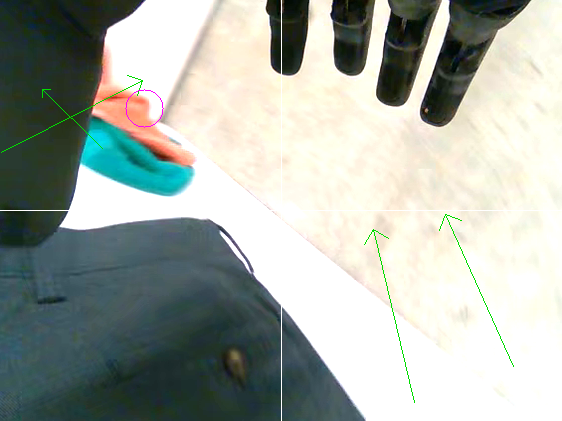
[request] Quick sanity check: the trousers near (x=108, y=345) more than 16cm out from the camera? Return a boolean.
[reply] True
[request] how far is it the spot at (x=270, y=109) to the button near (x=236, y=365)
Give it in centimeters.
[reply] 58.4cm.
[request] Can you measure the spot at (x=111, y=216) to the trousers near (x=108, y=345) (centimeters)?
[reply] 20.3cm.
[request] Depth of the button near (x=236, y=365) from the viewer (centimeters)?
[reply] 32.7cm.
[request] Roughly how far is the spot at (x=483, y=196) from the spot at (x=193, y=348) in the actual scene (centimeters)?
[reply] 49.1cm.
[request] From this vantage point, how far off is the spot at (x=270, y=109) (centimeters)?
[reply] 80.5cm.
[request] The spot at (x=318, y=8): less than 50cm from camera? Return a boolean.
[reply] False
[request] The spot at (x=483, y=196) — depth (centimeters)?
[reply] 59.8cm.
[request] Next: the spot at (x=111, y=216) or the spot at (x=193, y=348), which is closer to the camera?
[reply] The spot at (x=193, y=348).
